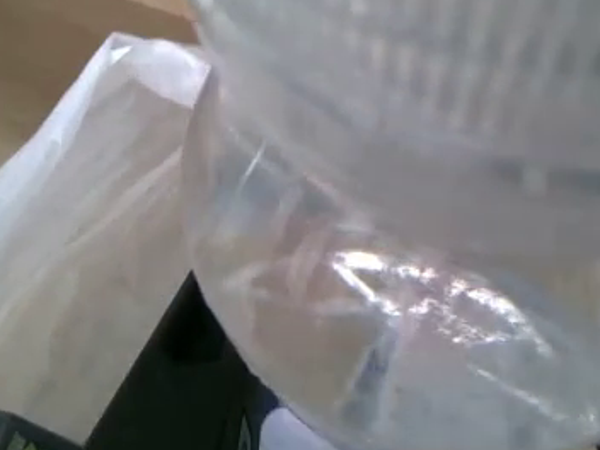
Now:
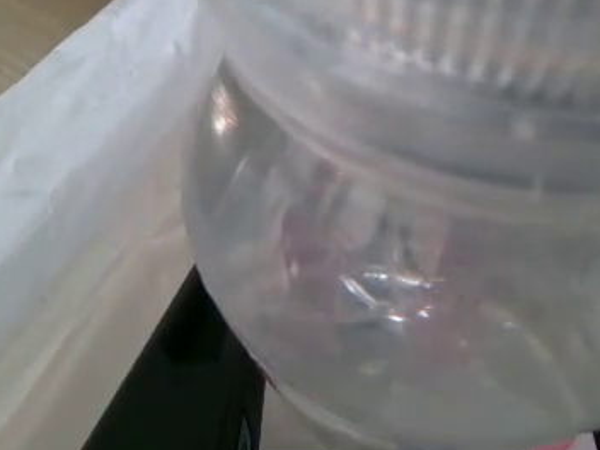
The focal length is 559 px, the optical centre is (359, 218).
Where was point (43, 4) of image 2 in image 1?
[8, 134]
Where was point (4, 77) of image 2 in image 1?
out of view
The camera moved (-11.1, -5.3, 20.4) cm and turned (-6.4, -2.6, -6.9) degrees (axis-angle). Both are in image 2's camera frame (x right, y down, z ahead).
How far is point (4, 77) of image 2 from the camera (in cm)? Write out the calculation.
Same point in image 1: out of view, so can't triangulate
Depth by eye ~ 27.8 cm
